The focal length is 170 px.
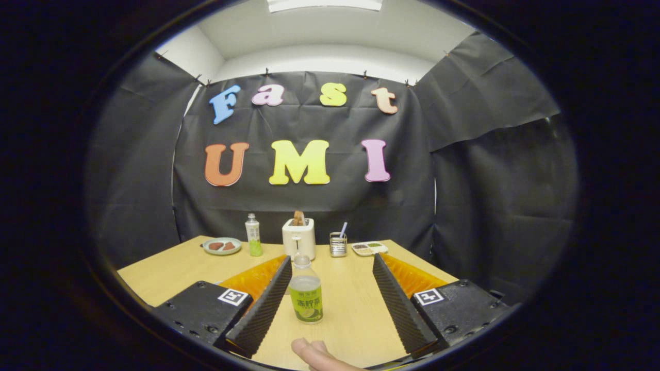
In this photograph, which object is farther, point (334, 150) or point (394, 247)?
point (334, 150)

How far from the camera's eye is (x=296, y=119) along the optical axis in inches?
37.14

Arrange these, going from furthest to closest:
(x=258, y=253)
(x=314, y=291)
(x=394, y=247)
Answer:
(x=394, y=247)
(x=258, y=253)
(x=314, y=291)

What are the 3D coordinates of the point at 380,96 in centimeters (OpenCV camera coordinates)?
(34.5, -80.6, 103.5)

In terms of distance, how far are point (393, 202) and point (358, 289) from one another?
2.266ft

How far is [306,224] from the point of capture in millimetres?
739

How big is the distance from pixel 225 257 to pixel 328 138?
0.907 m

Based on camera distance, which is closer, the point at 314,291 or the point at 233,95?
the point at 314,291

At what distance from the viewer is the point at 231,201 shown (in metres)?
0.827

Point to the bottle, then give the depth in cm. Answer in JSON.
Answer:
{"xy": [306, 294], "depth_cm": 19.9}

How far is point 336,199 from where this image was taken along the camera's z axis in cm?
92.2

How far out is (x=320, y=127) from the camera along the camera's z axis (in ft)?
3.175

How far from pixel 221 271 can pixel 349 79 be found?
1552 millimetres

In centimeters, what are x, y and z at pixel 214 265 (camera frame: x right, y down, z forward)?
(-43.2, 31.6, 41.5)

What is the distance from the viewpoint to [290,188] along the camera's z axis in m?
0.895

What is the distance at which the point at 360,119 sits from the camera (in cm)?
100.2

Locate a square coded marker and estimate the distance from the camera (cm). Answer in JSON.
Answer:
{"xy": [233, 297], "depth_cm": 5.5}

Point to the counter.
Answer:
(350, 320)

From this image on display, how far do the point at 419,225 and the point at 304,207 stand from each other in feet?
2.382

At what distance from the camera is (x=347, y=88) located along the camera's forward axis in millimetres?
1025
